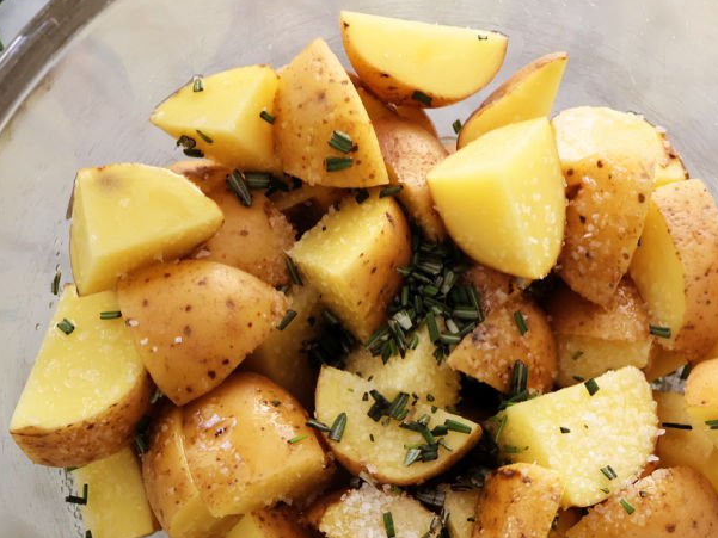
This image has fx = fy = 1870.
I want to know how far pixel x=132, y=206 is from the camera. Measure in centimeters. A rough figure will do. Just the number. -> 42
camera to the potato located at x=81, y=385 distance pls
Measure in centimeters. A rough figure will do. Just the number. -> 43
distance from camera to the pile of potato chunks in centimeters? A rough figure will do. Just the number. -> 43
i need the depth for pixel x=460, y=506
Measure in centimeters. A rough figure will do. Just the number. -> 44
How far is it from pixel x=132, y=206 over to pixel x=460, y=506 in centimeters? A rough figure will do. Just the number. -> 10
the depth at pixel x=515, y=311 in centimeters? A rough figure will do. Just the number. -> 43
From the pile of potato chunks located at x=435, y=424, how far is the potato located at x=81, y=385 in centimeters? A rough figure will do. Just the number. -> 8
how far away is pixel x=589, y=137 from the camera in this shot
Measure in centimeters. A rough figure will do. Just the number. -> 44
